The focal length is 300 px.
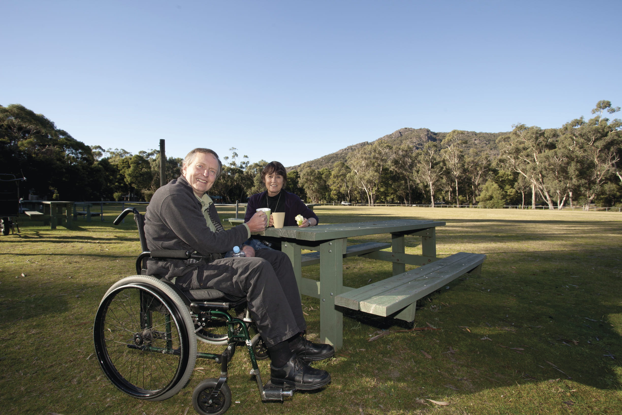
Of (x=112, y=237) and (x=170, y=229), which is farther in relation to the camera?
(x=112, y=237)

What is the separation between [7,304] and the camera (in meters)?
3.25

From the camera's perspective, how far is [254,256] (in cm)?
234

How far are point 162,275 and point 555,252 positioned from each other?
8.22 meters

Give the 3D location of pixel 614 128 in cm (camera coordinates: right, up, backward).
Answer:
(3880, 1008, -3806)

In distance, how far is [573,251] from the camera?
698 centimetres

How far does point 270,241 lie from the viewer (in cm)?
297

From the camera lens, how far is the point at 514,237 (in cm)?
931

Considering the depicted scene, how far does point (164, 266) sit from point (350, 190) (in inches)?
2877

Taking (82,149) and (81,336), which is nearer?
(81,336)

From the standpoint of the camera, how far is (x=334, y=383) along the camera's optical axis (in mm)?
1999

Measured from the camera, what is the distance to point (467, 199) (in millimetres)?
60875

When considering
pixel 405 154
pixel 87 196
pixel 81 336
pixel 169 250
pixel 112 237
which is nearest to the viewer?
pixel 169 250

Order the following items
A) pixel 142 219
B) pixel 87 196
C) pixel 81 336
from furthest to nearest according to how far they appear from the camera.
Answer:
pixel 87 196 → pixel 81 336 → pixel 142 219

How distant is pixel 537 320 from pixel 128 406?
3.63m

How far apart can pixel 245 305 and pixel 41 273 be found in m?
4.52

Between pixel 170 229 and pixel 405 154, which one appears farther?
pixel 405 154

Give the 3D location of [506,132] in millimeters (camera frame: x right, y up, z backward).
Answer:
(34428, 13150, -52344)

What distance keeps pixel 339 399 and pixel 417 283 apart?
3.38 ft

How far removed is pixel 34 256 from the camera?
573 centimetres

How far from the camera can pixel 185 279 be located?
1.80 meters

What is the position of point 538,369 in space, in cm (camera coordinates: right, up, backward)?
(166, -117, -217)

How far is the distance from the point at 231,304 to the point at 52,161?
30815mm
